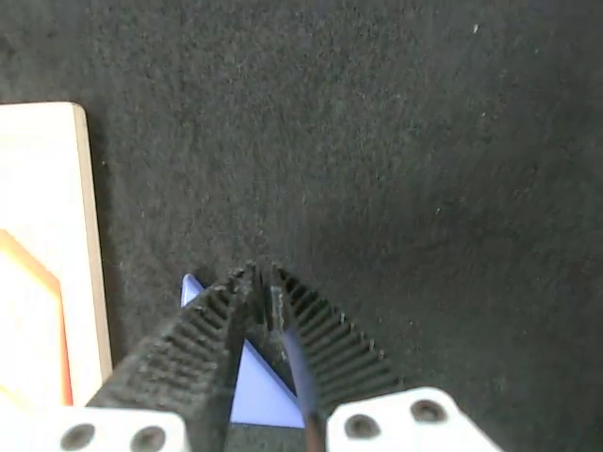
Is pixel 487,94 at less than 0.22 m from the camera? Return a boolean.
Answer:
true
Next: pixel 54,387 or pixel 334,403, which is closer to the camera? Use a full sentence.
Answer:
Pixel 54,387 and pixel 334,403 differ in depth, and the closer of them is pixel 334,403.
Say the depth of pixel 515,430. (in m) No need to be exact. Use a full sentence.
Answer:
In camera coordinates, pixel 515,430 has a depth of 0.16 m.
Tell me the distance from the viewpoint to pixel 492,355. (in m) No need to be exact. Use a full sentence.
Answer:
The range from the camera to pixel 492,355 is 0.15 m.
